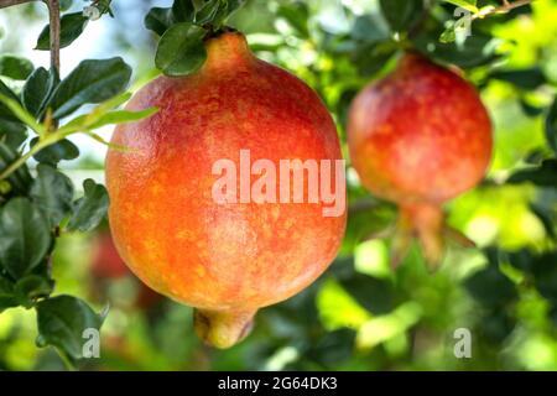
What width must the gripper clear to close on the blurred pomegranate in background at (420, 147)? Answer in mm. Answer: 63 millimeters.
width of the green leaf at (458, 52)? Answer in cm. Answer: 1.7 centimeters.
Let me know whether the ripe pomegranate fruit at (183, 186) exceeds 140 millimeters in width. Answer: No.
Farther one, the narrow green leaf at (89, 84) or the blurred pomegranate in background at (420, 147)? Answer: The blurred pomegranate in background.
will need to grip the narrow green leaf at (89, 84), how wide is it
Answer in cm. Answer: 1.5 centimeters.
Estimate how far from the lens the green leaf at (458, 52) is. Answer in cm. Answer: 62.1 centimeters.
